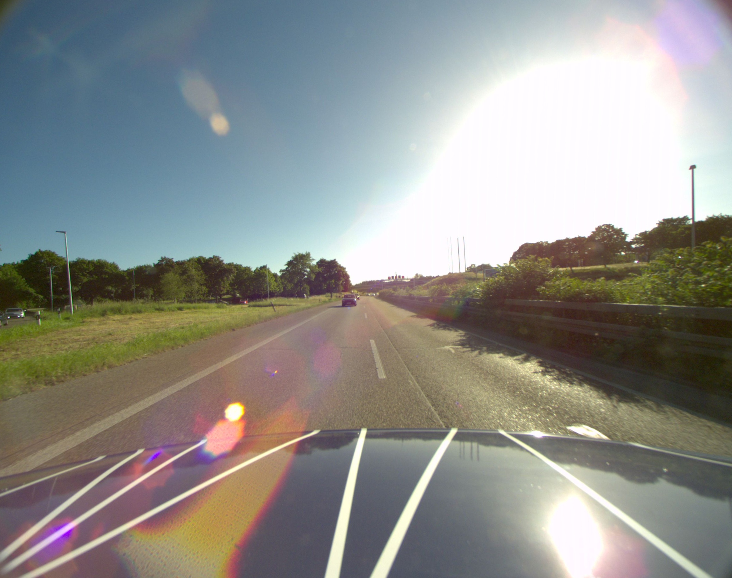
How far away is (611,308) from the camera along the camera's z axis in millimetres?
6447

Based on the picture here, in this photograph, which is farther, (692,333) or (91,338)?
(91,338)

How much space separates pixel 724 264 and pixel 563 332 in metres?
3.08

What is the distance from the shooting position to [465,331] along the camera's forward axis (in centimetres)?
1060

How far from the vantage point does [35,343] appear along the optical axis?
9.90 m

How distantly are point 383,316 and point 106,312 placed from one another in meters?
27.7

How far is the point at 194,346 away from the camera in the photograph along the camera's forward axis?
9.20m

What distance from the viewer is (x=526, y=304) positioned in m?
8.60

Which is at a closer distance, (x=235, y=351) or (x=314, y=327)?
(x=235, y=351)

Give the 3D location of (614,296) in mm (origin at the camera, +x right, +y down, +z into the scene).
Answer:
(6051, 198, 6524)

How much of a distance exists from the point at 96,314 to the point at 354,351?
30.2 metres

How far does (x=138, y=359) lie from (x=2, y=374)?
216 cm

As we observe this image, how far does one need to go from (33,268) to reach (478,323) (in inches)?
4075

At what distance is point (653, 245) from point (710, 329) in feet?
310

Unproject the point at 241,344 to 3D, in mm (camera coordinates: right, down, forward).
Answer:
(-4359, 1952, 9301)

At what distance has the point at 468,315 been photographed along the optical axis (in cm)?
1292

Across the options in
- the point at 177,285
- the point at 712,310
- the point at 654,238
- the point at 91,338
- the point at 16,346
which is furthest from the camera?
the point at 654,238

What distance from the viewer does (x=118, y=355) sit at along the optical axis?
272 inches

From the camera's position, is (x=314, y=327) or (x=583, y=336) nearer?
(x=583, y=336)

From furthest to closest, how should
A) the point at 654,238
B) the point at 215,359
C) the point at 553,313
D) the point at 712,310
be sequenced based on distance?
1. the point at 654,238
2. the point at 553,313
3. the point at 215,359
4. the point at 712,310

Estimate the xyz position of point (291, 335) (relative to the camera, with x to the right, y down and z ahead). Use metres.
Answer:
(-3.11, 1.93, 11.09)

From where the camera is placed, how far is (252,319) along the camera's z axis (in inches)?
610

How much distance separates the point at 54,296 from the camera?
227 feet
